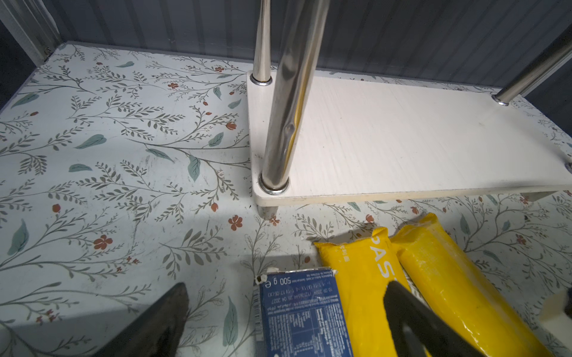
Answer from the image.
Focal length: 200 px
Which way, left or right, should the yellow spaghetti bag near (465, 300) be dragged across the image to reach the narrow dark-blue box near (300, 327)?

Left.

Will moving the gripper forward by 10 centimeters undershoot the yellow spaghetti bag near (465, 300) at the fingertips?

No.

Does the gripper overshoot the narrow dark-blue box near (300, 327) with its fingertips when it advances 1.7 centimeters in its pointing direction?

No.

